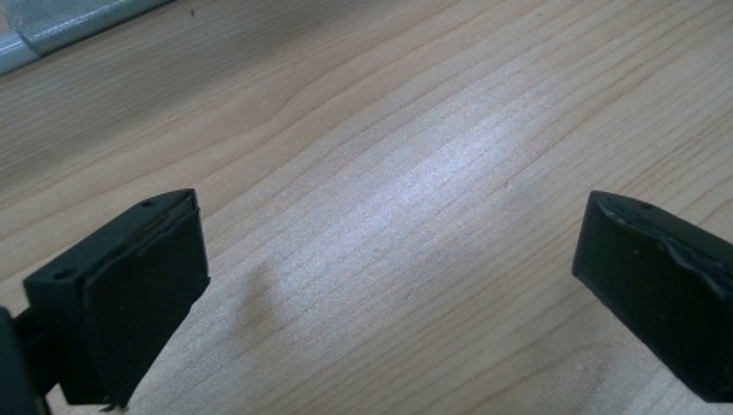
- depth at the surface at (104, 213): 12.6 centimetres
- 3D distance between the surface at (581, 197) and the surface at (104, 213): 16.2 centimetres
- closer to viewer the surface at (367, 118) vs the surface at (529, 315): the surface at (529, 315)
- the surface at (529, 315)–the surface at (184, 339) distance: 10.4 centimetres
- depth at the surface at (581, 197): 12.7 centimetres
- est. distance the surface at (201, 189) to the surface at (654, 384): 15.1 centimetres
